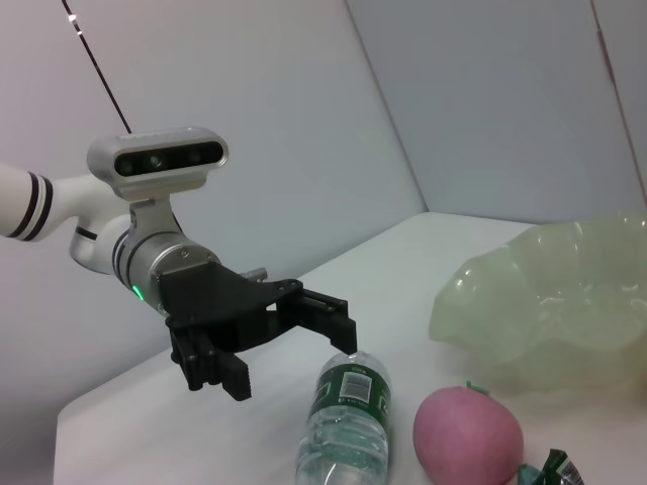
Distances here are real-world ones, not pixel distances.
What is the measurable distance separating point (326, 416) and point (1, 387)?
57.9cm

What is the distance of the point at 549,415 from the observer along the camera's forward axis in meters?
0.418

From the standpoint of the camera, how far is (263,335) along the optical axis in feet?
1.239

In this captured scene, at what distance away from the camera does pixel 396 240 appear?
89.2cm

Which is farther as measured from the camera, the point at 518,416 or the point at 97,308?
the point at 97,308

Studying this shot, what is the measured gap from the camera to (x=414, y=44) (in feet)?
2.570

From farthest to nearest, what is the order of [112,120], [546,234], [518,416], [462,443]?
1. [112,120]
2. [546,234]
3. [518,416]
4. [462,443]

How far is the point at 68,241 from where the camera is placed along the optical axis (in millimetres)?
803

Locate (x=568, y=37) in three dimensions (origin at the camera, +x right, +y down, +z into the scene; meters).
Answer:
(0.218, -0.189, 0.566)

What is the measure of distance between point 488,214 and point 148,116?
480 mm

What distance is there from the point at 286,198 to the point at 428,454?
592 millimetres

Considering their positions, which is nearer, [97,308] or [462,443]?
[462,443]

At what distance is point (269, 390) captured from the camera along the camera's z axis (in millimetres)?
613

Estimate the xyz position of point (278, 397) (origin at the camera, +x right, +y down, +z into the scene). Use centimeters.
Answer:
(-5.0, 14.9, 59.3)

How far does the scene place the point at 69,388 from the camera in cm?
83.2

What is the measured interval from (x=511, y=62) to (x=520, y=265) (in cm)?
23.0

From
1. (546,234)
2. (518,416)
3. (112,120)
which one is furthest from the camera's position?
(112,120)

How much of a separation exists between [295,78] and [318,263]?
0.915 feet

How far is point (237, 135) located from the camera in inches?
34.45

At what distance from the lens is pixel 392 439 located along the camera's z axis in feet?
1.515

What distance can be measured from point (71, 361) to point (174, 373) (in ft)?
0.567

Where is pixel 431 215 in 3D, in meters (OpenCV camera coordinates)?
(0.156, -0.044, 0.943)

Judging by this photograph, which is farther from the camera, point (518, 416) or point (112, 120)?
point (112, 120)
